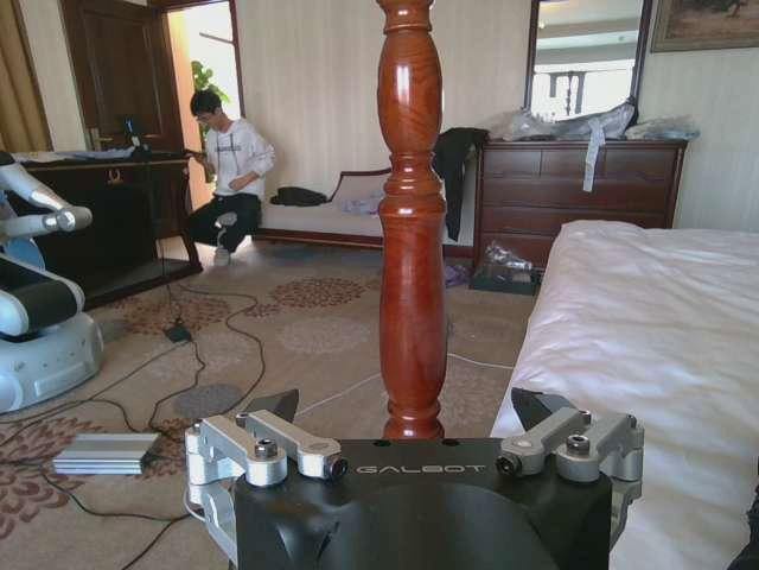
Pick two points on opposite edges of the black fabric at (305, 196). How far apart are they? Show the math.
Actual size: about 42.7 cm
Endpoints: (274, 196), (325, 196)
Size in pixels = 325 - 274 = 51 px
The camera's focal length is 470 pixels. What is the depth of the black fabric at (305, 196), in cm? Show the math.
Distance from the camera = focal length * actual size / size in pixels = 470 * 42.7 / 51 = 393.5 cm
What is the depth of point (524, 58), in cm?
318.1
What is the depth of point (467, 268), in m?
3.238
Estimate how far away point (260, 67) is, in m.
3.936
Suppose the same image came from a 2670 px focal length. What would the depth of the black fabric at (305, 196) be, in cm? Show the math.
Distance from the camera = focal length * actual size / size in pixels = 2670 * 42.7 / 51 = 2235.5 cm
